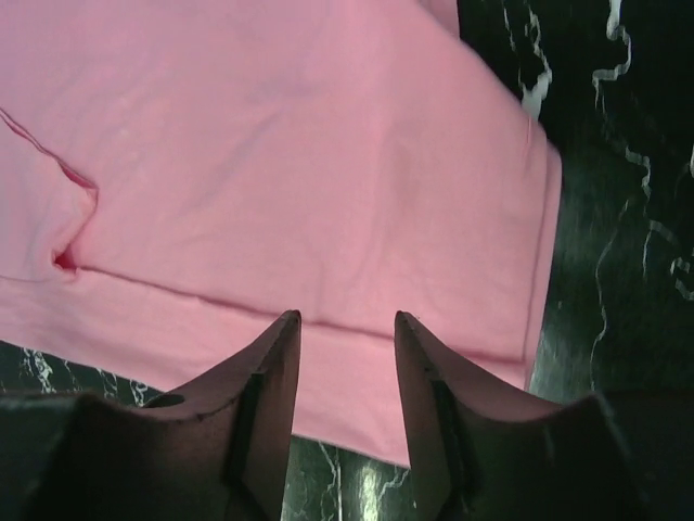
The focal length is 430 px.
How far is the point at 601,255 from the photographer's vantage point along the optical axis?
24.0cm

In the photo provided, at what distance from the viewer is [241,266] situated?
329mm

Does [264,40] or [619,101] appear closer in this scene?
[619,101]

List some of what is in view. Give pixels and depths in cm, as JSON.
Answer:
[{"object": "pink fabric", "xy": [282, 163], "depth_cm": 29.7}]

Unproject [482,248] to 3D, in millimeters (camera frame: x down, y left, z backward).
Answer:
(-11, -81, -262)

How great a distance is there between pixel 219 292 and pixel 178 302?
0.044 metres

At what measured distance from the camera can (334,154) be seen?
28.3 centimetres

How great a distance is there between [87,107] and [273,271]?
0.700 feet

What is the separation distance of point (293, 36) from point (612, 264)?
241 millimetres

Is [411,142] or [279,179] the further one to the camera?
[279,179]

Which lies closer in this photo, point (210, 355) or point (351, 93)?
point (351, 93)

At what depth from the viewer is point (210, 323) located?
35.1 centimetres

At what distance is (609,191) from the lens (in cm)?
23.2

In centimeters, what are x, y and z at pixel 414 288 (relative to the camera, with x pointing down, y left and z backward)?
(1.5, -4.2, -28.4)

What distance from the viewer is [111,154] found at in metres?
0.352

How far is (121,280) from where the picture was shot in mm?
375

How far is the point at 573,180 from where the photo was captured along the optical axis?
0.777ft

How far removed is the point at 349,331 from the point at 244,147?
0.153 metres
